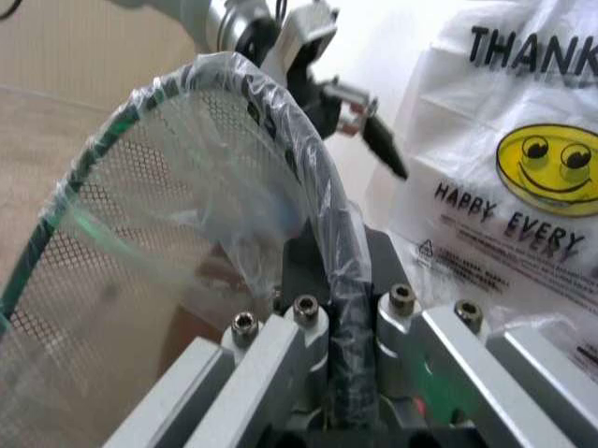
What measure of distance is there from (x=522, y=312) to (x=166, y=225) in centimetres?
38.2

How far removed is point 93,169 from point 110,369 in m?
0.099

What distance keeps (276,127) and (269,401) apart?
0.079m

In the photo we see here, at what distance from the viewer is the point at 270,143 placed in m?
0.132

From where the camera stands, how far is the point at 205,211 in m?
0.179

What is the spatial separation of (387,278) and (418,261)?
0.346 meters

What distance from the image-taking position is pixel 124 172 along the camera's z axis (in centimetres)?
17.6

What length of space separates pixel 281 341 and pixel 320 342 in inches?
0.68

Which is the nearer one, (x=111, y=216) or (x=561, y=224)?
(x=111, y=216)

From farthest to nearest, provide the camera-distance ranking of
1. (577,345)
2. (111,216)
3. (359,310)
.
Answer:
(577,345) → (111,216) → (359,310)

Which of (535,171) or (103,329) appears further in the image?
(535,171)

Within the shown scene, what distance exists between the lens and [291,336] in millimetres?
76

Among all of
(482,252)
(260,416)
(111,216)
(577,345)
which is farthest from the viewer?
(482,252)

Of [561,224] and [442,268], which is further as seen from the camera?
[442,268]

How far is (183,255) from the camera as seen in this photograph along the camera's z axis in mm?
193

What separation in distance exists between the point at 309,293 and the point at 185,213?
111 mm

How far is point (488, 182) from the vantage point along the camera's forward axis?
1.202 ft

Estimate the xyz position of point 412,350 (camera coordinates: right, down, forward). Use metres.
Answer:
(0.032, 0.027, 0.086)

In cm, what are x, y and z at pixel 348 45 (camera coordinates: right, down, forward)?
(10.2, -27.5, 62.4)

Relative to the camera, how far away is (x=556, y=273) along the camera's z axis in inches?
12.77

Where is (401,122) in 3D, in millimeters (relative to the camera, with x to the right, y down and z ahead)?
(144, -108, 430)

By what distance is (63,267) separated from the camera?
0.598 feet

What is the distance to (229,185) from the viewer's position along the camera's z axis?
0.541 ft
